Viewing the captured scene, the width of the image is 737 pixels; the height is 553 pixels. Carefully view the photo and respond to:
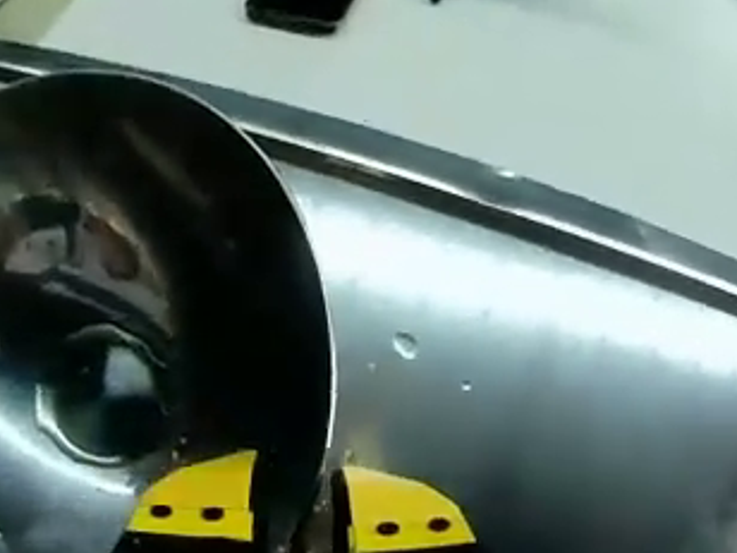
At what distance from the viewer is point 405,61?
32.4 cm

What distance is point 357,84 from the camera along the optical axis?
1.031 ft

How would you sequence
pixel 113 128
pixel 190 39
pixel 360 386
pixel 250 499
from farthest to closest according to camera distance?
pixel 190 39, pixel 360 386, pixel 113 128, pixel 250 499

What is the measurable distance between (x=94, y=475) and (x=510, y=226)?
20.7 cm

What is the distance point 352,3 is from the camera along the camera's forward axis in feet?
1.121

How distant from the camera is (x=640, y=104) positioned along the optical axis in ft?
1.080

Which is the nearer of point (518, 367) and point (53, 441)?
point (53, 441)

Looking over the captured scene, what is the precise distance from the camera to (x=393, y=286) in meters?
0.222

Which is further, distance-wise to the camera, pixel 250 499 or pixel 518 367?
pixel 518 367

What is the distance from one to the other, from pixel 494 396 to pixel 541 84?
22.9cm

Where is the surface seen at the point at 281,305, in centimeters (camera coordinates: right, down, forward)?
(-2.4, 0.8, 13.8)

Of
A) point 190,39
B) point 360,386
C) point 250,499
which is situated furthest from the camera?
point 190,39

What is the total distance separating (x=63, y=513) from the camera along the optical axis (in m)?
0.144

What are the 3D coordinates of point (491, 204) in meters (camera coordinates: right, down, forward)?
(0.058, -0.032, 0.230)

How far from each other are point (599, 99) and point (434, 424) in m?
0.264

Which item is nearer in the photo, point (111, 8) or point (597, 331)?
point (597, 331)

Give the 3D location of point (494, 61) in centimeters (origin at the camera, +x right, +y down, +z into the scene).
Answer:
(9.3, -15.0, 33.1)

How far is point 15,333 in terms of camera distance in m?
0.160

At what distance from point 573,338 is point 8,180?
0.790 feet

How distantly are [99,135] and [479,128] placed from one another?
0.765 ft

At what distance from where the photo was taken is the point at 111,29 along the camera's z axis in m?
0.324

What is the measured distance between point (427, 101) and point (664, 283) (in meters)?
0.184

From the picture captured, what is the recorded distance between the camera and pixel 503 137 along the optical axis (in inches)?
12.08
